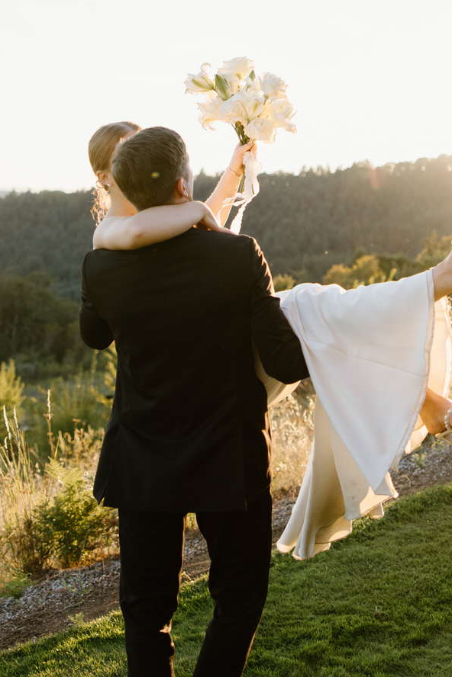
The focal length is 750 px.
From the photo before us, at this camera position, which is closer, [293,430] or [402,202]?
[293,430]

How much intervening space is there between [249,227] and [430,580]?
49127 millimetres

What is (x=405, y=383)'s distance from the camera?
227 cm

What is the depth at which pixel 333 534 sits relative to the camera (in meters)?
2.67

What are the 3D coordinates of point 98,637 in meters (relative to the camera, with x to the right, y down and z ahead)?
(-0.64, 1.50, 3.86)

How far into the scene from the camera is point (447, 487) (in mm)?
5055

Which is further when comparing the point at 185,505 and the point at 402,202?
the point at 402,202

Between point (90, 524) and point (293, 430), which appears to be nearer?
point (90, 524)

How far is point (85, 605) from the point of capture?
4456 millimetres

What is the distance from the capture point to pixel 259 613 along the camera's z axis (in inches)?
88.3

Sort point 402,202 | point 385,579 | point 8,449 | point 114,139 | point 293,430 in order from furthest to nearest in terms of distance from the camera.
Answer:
1. point 402,202
2. point 8,449
3. point 293,430
4. point 385,579
5. point 114,139

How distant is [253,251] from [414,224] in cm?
4890

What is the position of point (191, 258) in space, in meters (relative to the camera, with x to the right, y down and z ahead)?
(-0.09, -0.22, 2.02)

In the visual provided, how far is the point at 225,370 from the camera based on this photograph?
211 cm

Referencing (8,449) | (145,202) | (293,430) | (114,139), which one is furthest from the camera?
(8,449)

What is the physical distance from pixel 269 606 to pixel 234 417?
2.10m

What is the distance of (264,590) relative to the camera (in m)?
2.26

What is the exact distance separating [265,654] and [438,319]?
72.2 inches

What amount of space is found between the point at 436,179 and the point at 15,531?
180 feet

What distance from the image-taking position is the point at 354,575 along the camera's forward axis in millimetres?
4119

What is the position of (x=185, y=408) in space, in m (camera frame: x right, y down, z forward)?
(-0.11, 0.19, 2.12)

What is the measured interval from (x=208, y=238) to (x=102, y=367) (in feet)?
113

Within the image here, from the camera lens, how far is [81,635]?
154 inches
